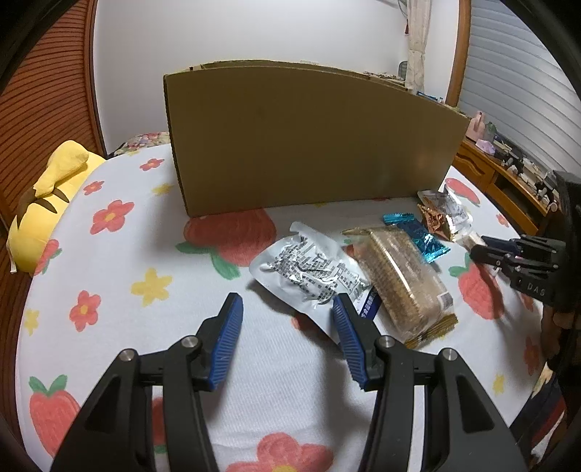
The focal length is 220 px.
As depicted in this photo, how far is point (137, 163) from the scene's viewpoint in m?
0.25

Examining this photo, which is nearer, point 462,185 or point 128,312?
point 128,312

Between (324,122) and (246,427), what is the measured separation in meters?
0.20

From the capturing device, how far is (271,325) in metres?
0.12

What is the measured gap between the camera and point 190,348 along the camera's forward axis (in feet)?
0.23

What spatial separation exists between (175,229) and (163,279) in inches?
2.00

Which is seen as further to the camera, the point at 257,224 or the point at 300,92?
the point at 257,224

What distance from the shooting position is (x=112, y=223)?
167 mm

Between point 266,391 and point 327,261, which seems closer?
point 266,391

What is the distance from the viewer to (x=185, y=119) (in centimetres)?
11.9

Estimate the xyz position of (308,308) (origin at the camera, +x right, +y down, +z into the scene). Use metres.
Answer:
(0.011, 0.038, 0.123)

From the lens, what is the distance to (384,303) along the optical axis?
5.27 inches

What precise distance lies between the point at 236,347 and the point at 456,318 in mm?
155

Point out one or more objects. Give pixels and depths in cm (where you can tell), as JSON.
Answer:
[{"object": "wafer pack", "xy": [403, 280], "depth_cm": 12.7}, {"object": "tall cardboard box", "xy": [312, 142], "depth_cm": 15.8}, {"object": "yellow plush toy", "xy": [47, 196]}]

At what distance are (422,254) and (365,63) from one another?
2313mm

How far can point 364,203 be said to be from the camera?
0.720 ft

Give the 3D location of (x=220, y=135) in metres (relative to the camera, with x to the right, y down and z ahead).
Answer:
(-0.047, -0.072, 0.135)

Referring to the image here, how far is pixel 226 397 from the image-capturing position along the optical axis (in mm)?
92
